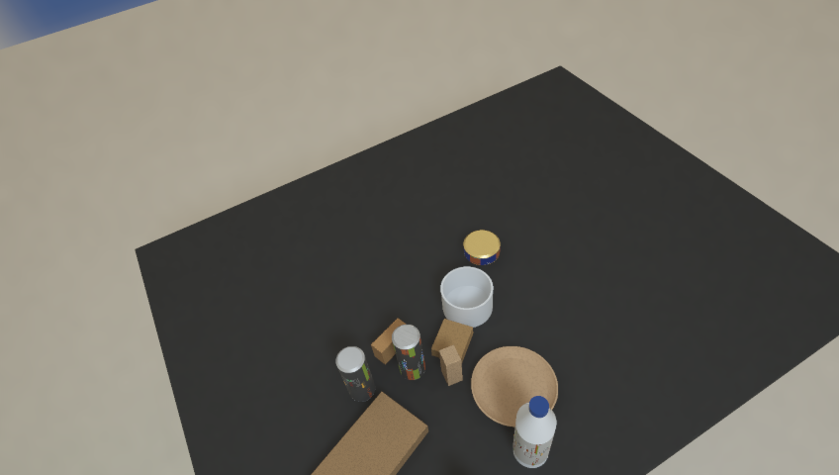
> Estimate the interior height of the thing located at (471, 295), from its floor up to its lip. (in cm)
7 cm
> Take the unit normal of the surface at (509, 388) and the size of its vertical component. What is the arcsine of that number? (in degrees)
90°
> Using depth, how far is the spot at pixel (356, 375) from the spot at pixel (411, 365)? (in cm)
11 cm
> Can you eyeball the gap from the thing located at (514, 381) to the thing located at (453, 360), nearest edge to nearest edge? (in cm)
2 cm
